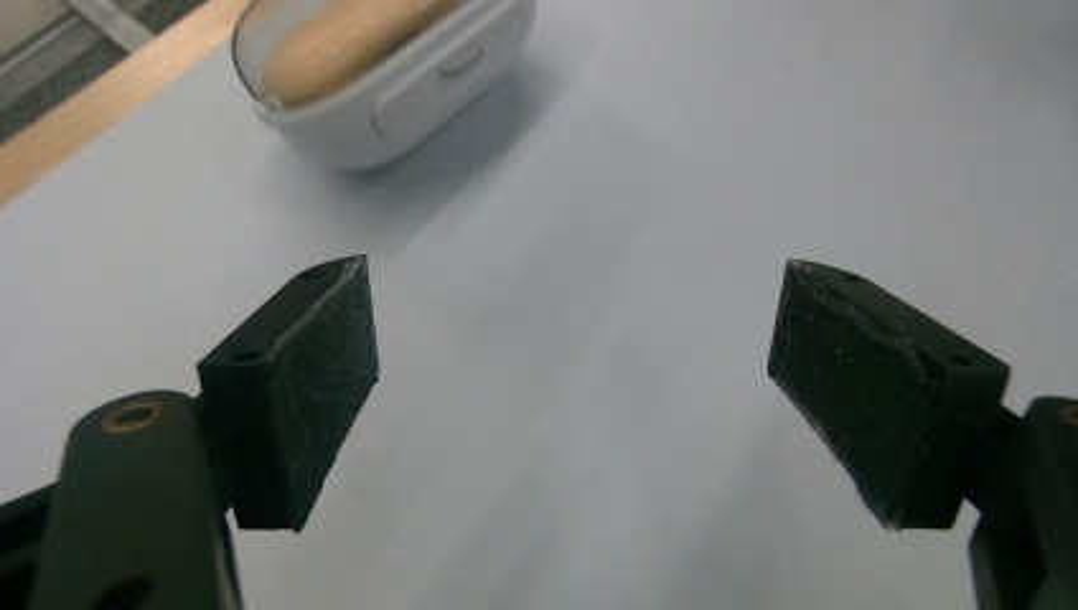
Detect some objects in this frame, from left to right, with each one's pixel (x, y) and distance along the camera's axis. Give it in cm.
1. brown bread roll: [339, 41], 20.8 cm
2. white plastic container: [387, 110], 20.9 cm

